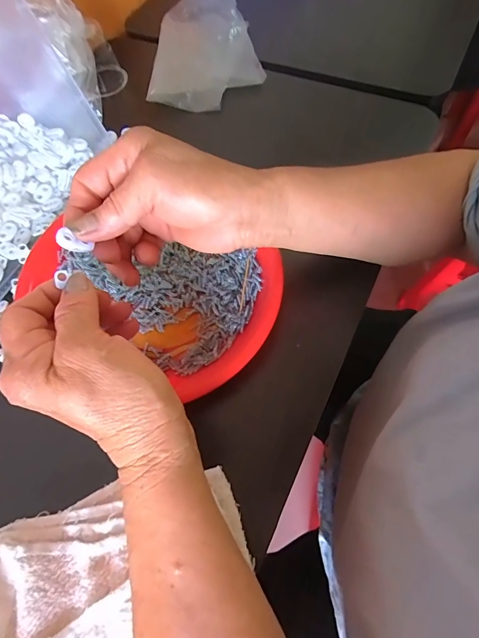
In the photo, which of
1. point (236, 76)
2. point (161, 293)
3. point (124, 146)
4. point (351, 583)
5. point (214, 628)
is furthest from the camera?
point (236, 76)

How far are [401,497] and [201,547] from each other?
4.91 inches

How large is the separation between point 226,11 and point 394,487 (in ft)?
2.080

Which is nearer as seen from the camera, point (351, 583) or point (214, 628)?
point (214, 628)

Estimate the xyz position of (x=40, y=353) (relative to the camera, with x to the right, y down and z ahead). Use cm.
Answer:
(-10.3, 1.7, 18.7)

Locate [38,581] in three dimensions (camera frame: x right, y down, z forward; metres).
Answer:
(-0.128, 0.168, 0.233)

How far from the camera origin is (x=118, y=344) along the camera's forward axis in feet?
0.652

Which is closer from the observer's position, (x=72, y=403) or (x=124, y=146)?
(x=72, y=403)

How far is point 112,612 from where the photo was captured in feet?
0.720

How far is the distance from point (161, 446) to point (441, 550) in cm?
15.4

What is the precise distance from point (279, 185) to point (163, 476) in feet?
0.615

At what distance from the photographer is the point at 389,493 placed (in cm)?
23.0

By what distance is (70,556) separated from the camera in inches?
9.59

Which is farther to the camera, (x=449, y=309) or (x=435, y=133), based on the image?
(x=435, y=133)

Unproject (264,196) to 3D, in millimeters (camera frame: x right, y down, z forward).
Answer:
(16, -79, 224)

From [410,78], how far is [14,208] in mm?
840

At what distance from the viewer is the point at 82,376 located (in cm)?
17.9

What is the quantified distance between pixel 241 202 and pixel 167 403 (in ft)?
0.425

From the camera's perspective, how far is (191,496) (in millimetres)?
190

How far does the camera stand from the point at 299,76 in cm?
46.6

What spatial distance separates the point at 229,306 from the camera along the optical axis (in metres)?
0.315

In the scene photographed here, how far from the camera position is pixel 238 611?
18.2 cm

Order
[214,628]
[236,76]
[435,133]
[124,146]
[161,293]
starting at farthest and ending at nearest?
[435,133] > [236,76] > [161,293] > [124,146] > [214,628]
